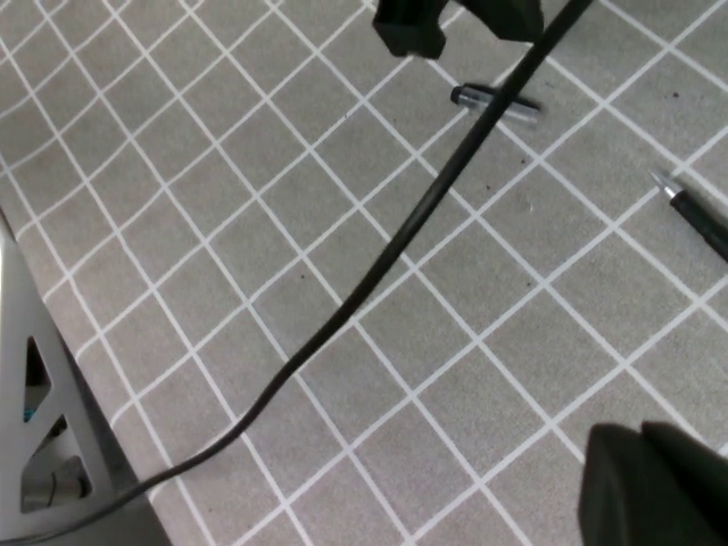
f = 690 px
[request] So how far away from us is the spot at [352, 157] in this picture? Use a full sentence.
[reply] The distance between the lens and the spot at [352, 157] is 33.6 centimeters.
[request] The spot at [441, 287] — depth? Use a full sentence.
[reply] Along the camera's viewing axis, the spot at [441, 287] is 30.1 centimeters out.
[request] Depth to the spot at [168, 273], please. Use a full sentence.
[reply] From where the picture was taken, the spot at [168, 273] is about 34.1 centimeters away.
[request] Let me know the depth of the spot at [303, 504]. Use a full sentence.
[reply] The depth of the spot at [303, 504] is 28.5 centimeters.
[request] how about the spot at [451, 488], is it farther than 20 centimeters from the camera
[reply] yes
